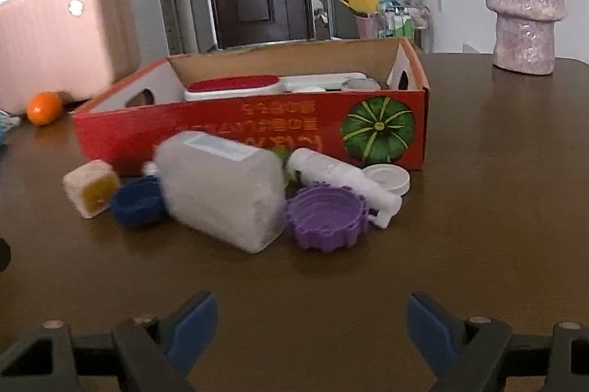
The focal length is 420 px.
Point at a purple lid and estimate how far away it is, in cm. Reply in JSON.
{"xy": [327, 217], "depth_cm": 26.0}
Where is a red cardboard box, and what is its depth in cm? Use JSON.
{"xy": [257, 123], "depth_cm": 32.8}
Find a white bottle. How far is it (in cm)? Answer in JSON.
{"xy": [341, 176], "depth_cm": 29.1}
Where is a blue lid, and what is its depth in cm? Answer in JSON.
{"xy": [139, 202], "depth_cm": 30.7}
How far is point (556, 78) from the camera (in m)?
0.568
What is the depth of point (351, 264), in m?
0.251
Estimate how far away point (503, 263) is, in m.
0.235
